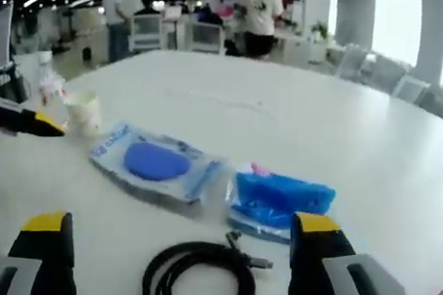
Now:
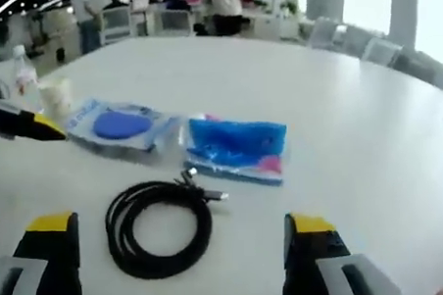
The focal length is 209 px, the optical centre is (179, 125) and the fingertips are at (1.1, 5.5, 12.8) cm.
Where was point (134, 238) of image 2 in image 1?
out of view
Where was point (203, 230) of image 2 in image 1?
out of view
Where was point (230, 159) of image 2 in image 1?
[275, 219]
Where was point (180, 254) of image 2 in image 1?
out of view
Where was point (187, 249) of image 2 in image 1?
out of view
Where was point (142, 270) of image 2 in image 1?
out of view
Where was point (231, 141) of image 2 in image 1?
[277, 200]
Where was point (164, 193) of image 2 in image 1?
[205, 255]
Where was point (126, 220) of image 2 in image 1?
[165, 282]
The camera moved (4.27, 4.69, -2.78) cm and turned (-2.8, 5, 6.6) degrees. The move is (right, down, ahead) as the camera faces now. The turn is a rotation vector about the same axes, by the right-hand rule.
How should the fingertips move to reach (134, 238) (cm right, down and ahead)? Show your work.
Match in image 1: out of view, so can't triangulate
Depth by eye ~ 17.2 cm
Right of the camera ~ -4.2 cm
Down from the camera ~ 10.7 cm
Offset = (right, down, depth) - fingertips = (-4.2, 10.7, 17.2) - (1.1, 5.5, 12.8) = (-5.3, 5.2, 4.4) cm
Is that point where the fingertips would close? no
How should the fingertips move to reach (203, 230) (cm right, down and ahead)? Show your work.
Match in image 1: out of view, so can't triangulate
Depth by eye ~ 17.6 cm
Right of the camera ~ 2.2 cm
Down from the camera ~ 9.9 cm
Offset = (right, down, depth) - fingertips = (2.2, 9.9, 17.6) - (1.1, 5.5, 12.8) = (1.1, 4.4, 4.8) cm
Is that point where the fingertips would close? no
